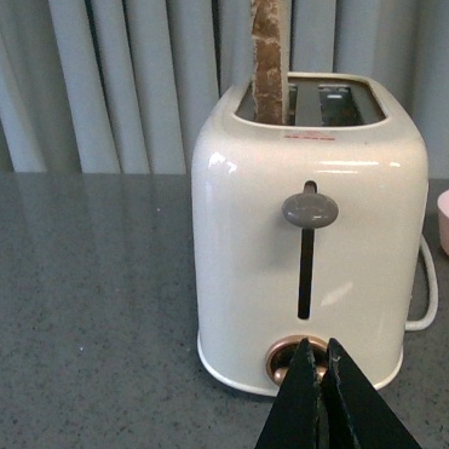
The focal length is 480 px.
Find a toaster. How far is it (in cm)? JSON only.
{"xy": [309, 206], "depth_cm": 20.1}
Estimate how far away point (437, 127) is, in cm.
60.9
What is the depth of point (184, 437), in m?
0.274
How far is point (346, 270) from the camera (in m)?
0.242
